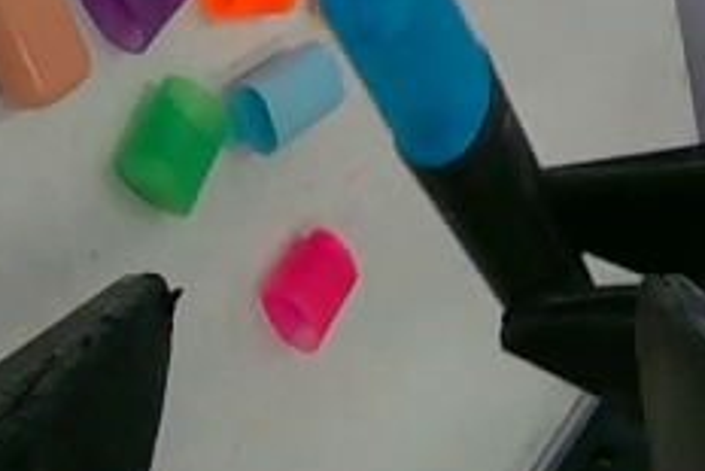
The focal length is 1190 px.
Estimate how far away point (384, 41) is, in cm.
16.7
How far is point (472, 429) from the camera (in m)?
0.481
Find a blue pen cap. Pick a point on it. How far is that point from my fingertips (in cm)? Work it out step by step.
Where the fingertips would meet: at (418, 284), depth ≈ 14.8 cm
Blue pen cap: at (387, 1), depth ≈ 16.5 cm
Forward = object depth - fingertip depth = 16.5 - 14.8 = 1.7 cm
Right of the fingertips ≈ -0.5 cm
Down from the fingertips ≈ -3.6 cm
Distance = sqrt(forward^2 + right^2 + down^2) = sqrt(1.7^2 + (-0.5)^2 + (-3.6)^2) = 4.0 cm
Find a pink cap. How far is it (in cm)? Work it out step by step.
Pixel: (314, 278)
Edges: (280, 335), (336, 238)
Apparent size = sqrt((336 - 280)^2 + (335 - 238)^2) = 112 px
Actual size ≈ 3.5 cm
Depth = focal length * actual size / apparent size = 1190 * 3.5 / 112 = 37.2 cm
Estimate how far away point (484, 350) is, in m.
0.495
